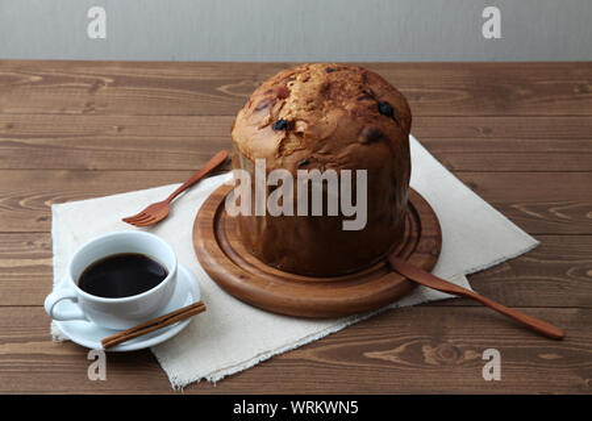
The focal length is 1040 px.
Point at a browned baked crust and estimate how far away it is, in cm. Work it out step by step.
Position in the image: (326, 142)
Edge pixels: (326, 66), (326, 274)
Apparent size = 274 − 66 = 208 px
True size ≈ 17.3 cm
Depth = focal length × true size / apparent size = 1040 × 17.3 / 208 = 86.5 cm
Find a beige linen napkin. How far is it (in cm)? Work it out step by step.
Position in the image: (257, 326)
Edge pixels: (55, 283), (533, 240)
Apparent size = √((533 − 55)² + (283 − 240)²) = 480 px
True size ≈ 43.1 cm
Depth = focal length × true size / apparent size = 1040 × 43.1 / 480 = 93.4 cm
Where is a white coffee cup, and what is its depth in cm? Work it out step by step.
Position in the image: (115, 305)
Edge pixels: (46, 311), (175, 257)
Apparent size = √((175 − 46)² + (311 − 257)²) = 140 px
True size ≈ 11.0 cm
Depth = focal length × true size / apparent size = 1040 × 11.0 / 140 = 81.7 cm
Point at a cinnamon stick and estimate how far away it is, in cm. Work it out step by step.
Position in the image: (154, 324)
Edge pixels: (101, 344), (204, 304)
Apparent size = √((204 − 101)² + (344 − 304)²) = 110 px
True size ≈ 8.8 cm
Depth = focal length × true size / apparent size = 1040 × 8.8 / 110 = 83.2 cm
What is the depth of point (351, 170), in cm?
84.0
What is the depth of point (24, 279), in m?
0.906
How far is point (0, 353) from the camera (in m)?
0.834
